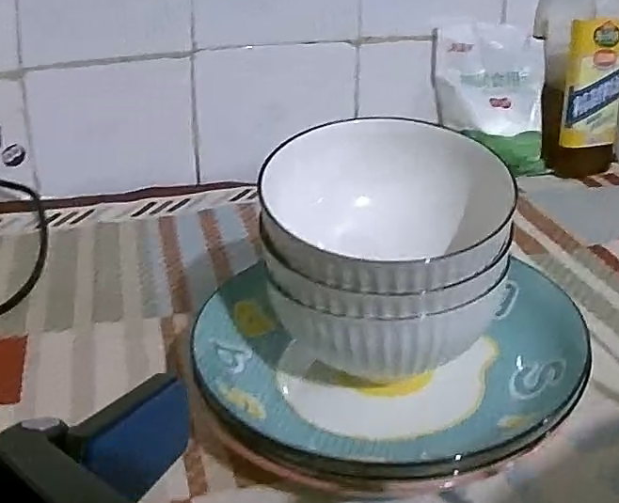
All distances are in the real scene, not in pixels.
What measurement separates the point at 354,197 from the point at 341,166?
0.02m

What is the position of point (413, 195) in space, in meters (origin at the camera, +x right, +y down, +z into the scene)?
(0.053, -0.029, 0.355)

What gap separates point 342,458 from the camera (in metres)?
0.27

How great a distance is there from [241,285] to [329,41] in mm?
302

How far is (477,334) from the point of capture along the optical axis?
1.046 ft

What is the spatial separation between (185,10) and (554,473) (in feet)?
1.51

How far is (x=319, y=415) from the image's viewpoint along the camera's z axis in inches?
12.97

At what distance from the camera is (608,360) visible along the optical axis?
390mm

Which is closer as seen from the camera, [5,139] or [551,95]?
[5,139]

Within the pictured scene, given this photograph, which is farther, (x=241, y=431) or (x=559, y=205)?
(x=559, y=205)

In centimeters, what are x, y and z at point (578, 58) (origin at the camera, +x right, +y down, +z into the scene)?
(25.0, -18.2, 60.8)

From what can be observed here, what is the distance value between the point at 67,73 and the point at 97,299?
214 millimetres

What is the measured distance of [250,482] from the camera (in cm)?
32.1

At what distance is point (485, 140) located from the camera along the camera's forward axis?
2.078 ft

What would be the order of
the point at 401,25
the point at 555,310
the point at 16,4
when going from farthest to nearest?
the point at 401,25, the point at 16,4, the point at 555,310

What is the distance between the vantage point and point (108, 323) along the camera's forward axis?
17.48 inches

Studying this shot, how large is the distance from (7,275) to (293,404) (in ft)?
0.90

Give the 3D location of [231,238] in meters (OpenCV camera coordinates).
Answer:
(-0.061, -0.010, 0.546)

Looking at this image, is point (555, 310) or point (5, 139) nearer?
point (555, 310)

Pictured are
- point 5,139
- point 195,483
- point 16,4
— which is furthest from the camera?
point 5,139

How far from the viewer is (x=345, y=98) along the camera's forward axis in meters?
0.64

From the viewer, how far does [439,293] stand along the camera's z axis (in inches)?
11.25

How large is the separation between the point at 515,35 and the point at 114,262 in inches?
16.89
